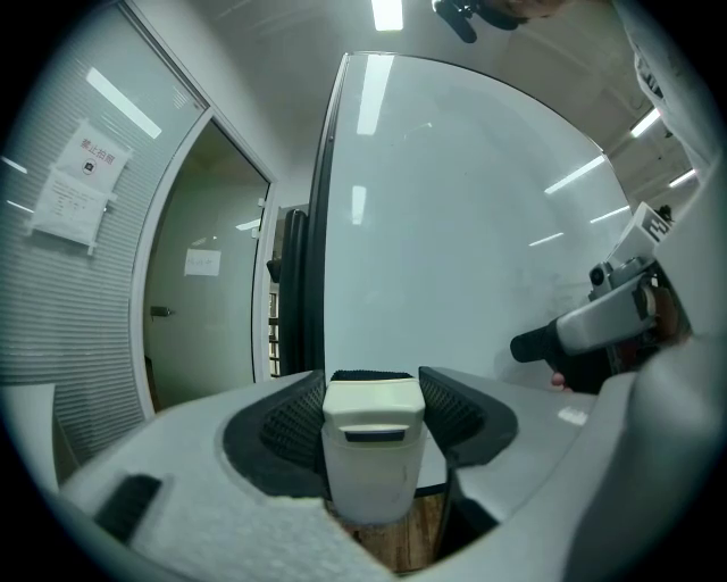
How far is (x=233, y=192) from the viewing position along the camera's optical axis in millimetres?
1045

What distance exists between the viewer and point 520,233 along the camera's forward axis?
16.1 centimetres

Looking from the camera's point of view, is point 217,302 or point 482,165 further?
point 217,302

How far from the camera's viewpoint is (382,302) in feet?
0.499

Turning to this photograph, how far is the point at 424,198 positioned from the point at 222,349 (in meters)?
1.564

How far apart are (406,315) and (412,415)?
9.3 centimetres

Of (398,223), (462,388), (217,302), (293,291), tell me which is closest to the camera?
(462,388)

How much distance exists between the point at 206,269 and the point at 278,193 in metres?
1.004

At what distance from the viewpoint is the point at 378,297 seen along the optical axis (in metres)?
0.153

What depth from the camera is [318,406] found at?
0.253 feet

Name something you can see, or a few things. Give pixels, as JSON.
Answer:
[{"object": "cream-white eraser", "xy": [374, 445]}]

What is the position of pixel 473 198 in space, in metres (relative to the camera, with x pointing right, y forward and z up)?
(0.123, 0.165, 0.106)

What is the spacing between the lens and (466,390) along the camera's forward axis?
2.39 inches

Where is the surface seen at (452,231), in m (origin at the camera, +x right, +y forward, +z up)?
(0.089, 0.160, 0.061)

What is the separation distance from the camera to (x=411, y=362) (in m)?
0.146

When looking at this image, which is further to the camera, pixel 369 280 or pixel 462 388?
pixel 369 280

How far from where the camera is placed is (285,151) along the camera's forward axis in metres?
1.410

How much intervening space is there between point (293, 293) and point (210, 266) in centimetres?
135.1
